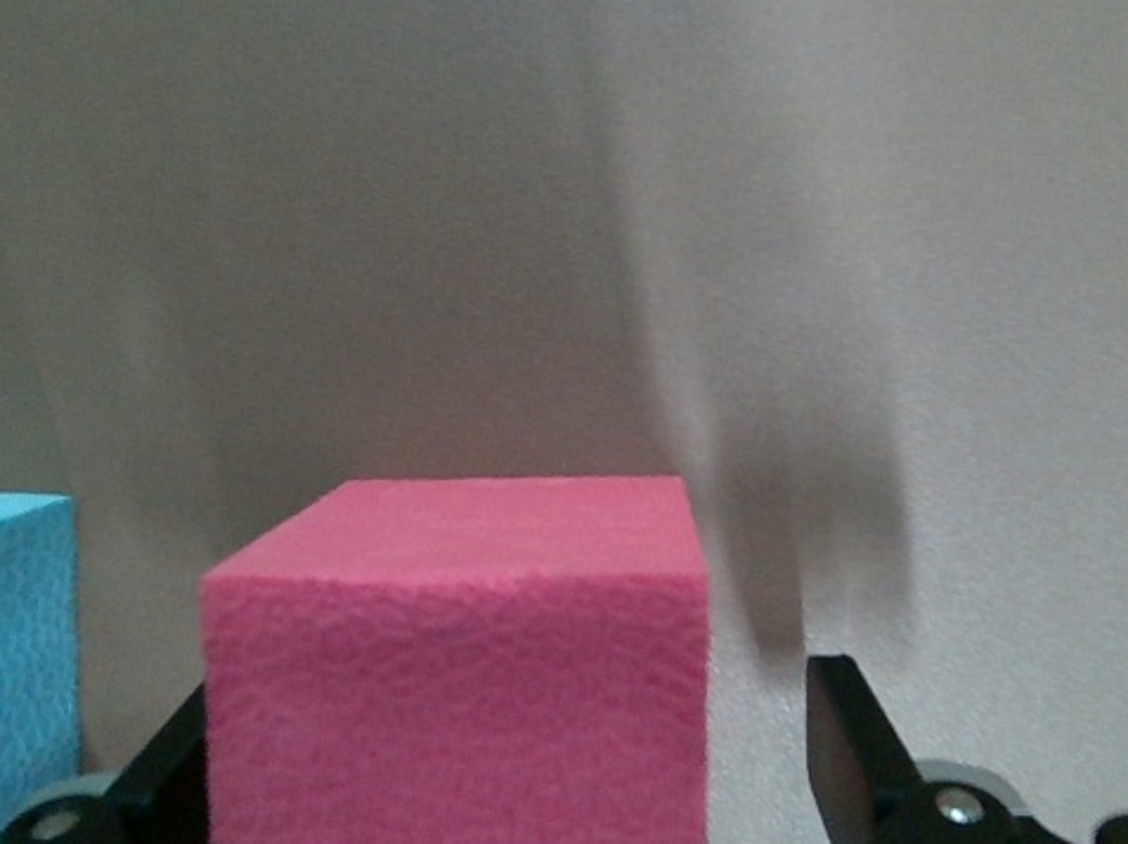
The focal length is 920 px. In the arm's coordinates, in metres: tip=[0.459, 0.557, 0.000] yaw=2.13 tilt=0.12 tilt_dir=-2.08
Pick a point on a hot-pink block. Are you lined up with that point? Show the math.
Hot-pink block: at (457, 691)
Going straight down, the gripper lands at: (539, 672)
Error right in the picture ≈ -0.001 m
Error up in the picture ≈ 0.022 m, ignoring height (the point only appears below the landing spot because of the viewpoint)
Picture right, in the arm's axes = (cos(yaw), sin(yaw)) = (cos(2.13), sin(2.13)) = (-0.531, 0.848)
Picture up, in the arm's axes = (-sin(yaw), cos(yaw)) = (-0.848, -0.531)
Move = error right * picture right + error up * picture up = -0.001 * (-0.531, 0.848) + 0.022 * (-0.848, -0.531) = (-0.018, -0.013) m
Goal = tip + move = (0.459, 0.557) + (-0.018, -0.013) = (0.441, 0.544) m
Length of the move = sqrt((-0.018)^2 + (-0.013)^2) = 0.022 m
Lined up (within 0.02 m)? 0.022 >= 0.02, so no
